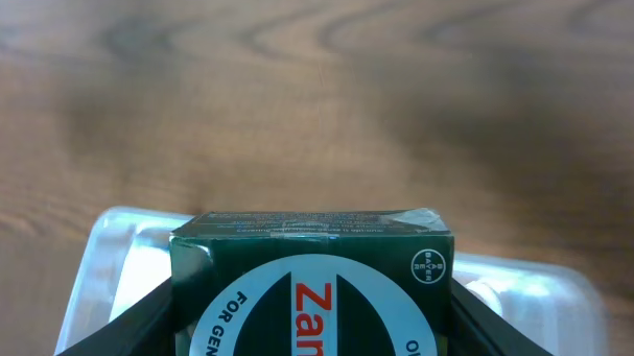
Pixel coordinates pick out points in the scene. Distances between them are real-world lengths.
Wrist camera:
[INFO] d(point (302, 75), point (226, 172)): 128 mm.
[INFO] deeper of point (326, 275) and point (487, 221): Point (487, 221).
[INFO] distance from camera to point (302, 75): 354 mm.
